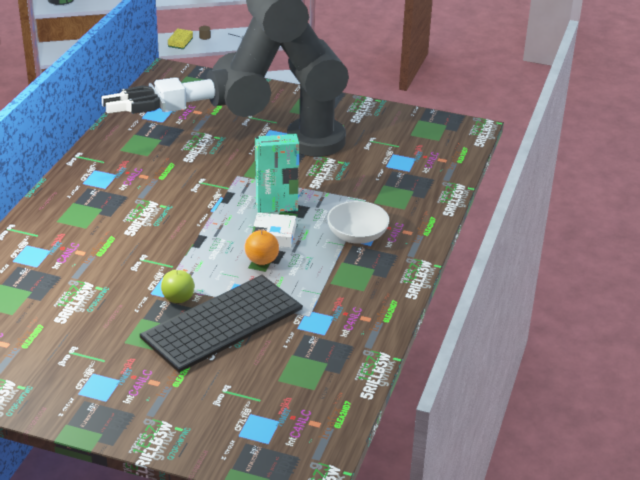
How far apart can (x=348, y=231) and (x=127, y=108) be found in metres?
0.56

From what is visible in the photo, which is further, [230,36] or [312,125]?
[230,36]

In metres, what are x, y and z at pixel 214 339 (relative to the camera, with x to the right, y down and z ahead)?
(-0.202, 0.190, 2.391)

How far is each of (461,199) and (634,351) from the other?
3.052 ft

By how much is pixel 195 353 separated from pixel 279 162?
53.0cm

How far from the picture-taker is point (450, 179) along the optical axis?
2.90 m

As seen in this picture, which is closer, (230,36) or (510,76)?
(230,36)

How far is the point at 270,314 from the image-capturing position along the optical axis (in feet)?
8.06

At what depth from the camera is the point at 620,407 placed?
328.3 cm

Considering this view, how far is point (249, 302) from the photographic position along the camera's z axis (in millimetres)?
2485

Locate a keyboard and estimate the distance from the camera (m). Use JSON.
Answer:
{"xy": [220, 322], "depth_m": 2.432}

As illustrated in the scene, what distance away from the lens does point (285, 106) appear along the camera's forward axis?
3.15 metres

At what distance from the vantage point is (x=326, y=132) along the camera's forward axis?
296.2 cm

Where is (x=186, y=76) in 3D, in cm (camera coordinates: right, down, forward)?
(-34.9, -42.7, 326.7)

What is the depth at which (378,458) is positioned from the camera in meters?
3.11

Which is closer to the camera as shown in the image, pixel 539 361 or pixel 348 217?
pixel 348 217

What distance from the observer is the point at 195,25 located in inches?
197.77

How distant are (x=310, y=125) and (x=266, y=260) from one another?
48.5 cm
